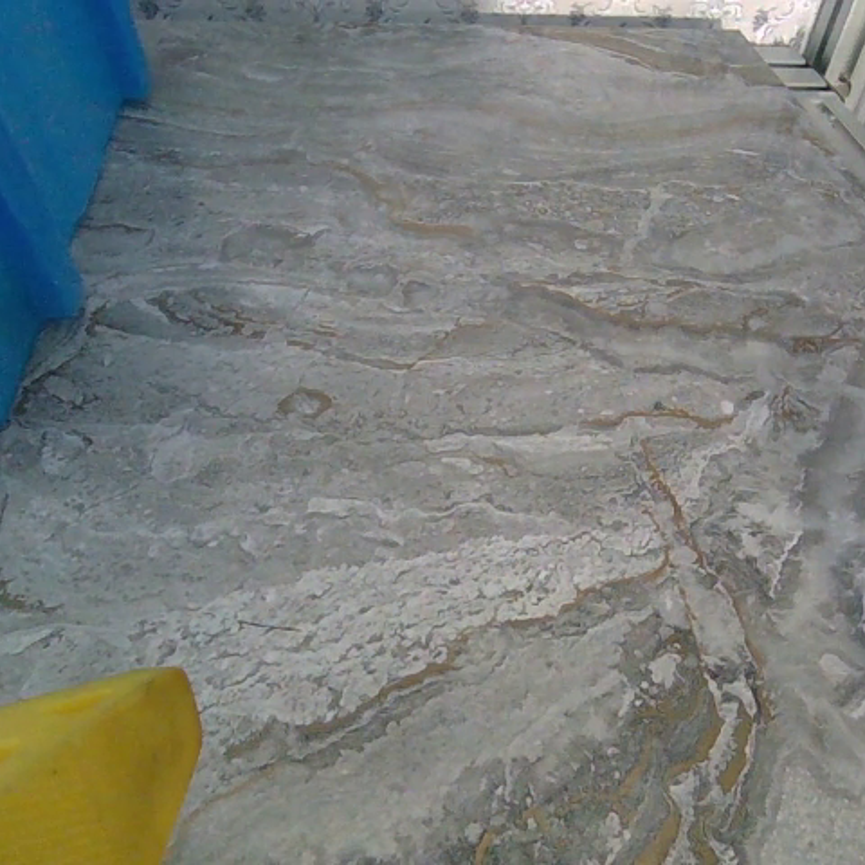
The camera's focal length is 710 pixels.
1. Tool tip moves 8.7 cm along its heading. Still short of the blue bin located at (x=47, y=67) afterwards? Return a boolean.
true
2. how far should the hand go to the side and up or down to be in front of the blue bin located at (x=47, y=67)
15.4 cm left, 8.3 cm up
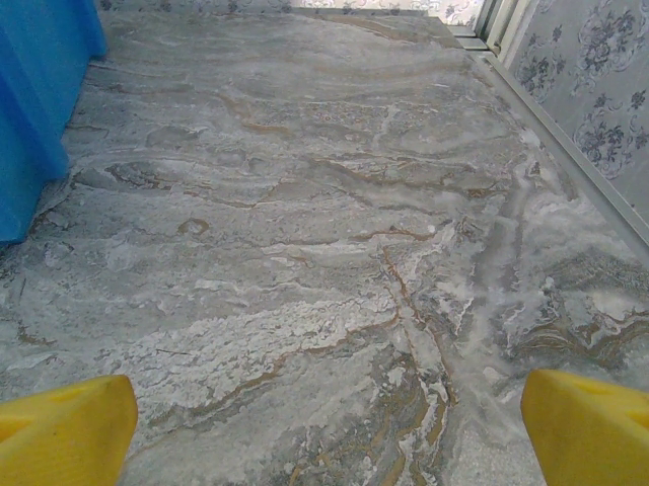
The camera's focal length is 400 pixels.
3. Tool tip moves 50 cm along its heading. Still short of the blue bin located at (x=51, y=37) afterwards? Return a boolean.
false
4. how far should the hand go to the side and up or down to be in front of the blue bin located at (x=51, y=37)
15.7 cm left, 8.3 cm up
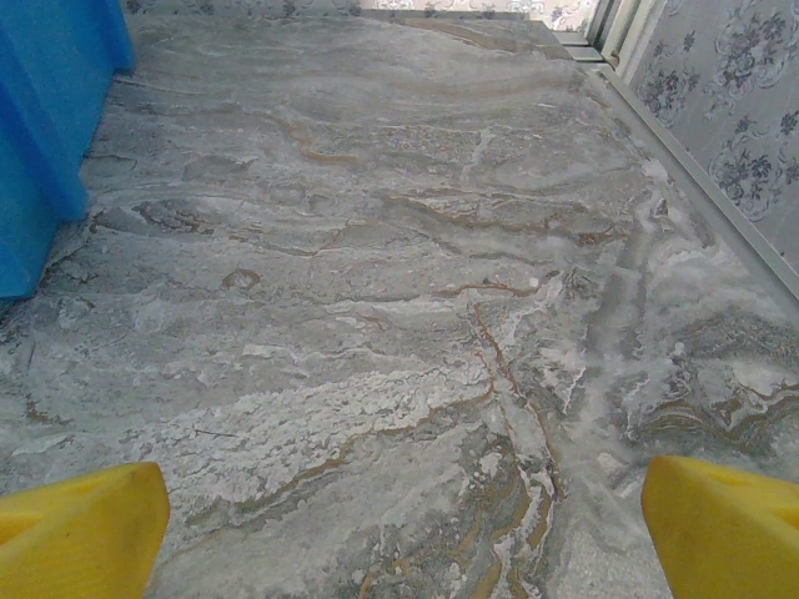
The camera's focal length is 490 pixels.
5. Tool tip moves 10 cm along its heading. Still short of the blue bin located at (x=63, y=46) afterwards? Return a boolean.
true
6. how far should the hand go to the side and up or down to be in front of the blue bin located at (x=63, y=46)
15.4 cm left, 8.3 cm up
